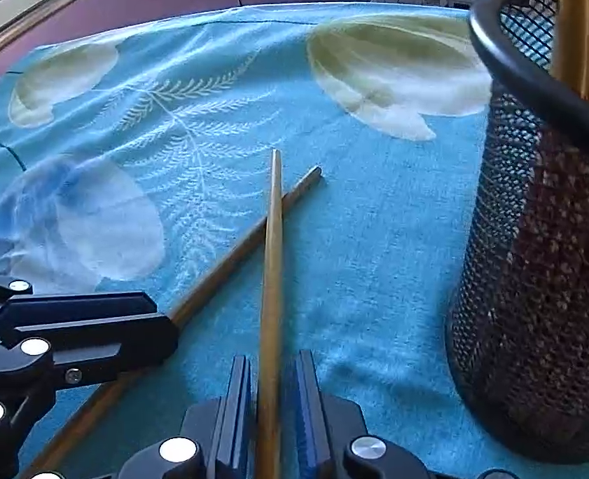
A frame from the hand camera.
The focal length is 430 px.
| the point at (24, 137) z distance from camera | 10.9 inches. |
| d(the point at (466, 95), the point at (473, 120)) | 0.9 inches. |
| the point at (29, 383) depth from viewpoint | 3.4 inches. |
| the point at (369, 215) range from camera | 6.6 inches. |
